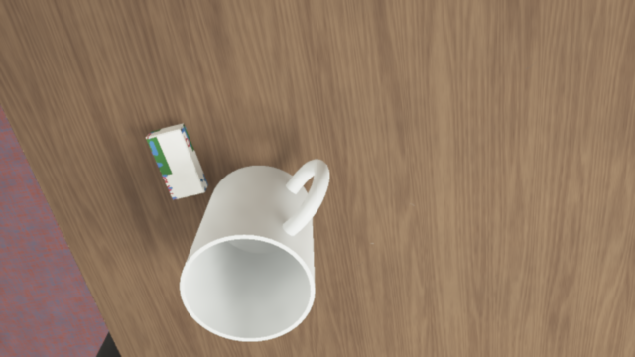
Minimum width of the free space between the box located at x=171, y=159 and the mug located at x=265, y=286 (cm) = 0.6
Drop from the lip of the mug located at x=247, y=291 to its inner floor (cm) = 9.5
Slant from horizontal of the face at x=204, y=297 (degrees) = 90
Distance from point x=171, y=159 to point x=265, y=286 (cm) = 11.8
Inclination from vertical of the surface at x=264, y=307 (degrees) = 0
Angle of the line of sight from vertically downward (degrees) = 26
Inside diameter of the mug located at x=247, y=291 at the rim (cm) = 7.8
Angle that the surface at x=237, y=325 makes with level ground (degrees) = 90
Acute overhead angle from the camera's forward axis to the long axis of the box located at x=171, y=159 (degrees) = 11
